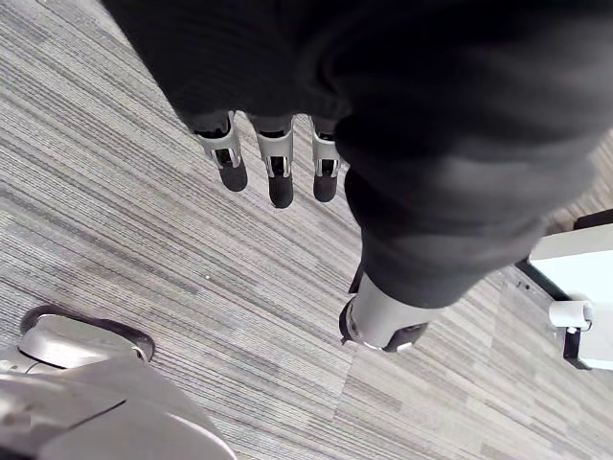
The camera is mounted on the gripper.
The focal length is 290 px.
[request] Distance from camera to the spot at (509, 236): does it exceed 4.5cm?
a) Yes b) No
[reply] a
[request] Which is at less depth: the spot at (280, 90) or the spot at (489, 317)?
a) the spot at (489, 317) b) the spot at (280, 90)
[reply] b
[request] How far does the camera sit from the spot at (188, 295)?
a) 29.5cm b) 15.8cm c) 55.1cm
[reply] c
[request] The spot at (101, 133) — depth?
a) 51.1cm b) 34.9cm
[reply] a
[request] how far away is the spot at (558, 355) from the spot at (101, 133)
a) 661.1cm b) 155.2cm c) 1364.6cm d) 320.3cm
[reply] b
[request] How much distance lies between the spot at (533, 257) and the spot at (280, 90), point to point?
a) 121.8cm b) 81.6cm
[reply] a
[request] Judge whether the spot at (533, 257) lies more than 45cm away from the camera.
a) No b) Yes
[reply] b
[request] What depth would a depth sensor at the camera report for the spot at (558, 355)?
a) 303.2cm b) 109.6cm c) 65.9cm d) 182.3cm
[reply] b
